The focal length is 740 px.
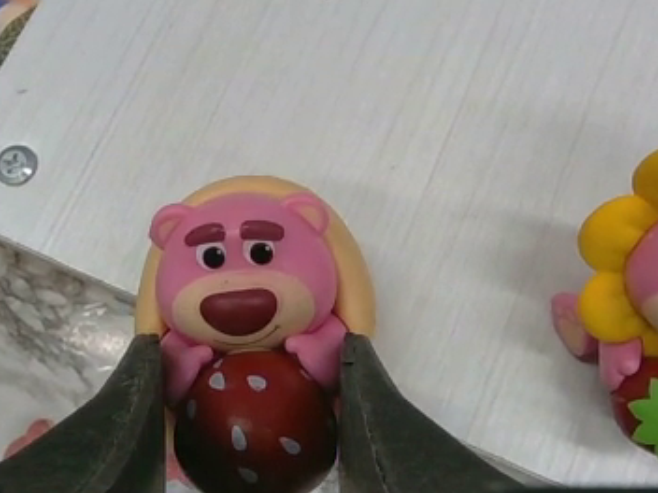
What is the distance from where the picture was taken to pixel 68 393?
0.529 metres

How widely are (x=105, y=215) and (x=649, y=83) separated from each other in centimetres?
15.0

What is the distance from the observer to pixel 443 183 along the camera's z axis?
0.194 m

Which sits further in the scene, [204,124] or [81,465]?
[204,124]

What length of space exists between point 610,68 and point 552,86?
0.017 meters

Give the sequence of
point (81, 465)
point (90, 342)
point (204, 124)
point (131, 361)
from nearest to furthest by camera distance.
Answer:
point (81, 465) → point (131, 361) → point (204, 124) → point (90, 342)

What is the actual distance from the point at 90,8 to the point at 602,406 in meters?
0.177

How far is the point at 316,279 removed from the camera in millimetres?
140

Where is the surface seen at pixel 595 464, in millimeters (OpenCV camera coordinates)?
(62, 51, 173)

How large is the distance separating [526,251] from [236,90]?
8.9 cm

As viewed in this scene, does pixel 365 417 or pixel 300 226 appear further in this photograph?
pixel 300 226

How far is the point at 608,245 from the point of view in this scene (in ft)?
0.494

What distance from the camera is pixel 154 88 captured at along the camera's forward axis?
20.4 cm

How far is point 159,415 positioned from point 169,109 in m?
0.123

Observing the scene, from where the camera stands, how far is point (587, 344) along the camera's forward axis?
170 mm

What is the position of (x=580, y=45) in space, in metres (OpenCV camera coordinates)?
(0.069, -0.055, 0.204)

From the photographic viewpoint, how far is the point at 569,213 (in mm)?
191

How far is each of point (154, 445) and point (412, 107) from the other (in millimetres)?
136

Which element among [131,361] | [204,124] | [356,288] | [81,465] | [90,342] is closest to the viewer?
[81,465]

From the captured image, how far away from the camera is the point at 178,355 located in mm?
135

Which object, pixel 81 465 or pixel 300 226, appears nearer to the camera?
pixel 81 465

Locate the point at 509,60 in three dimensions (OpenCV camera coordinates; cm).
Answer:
(4.9, -5.1, 20.4)

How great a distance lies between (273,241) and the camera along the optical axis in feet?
0.458
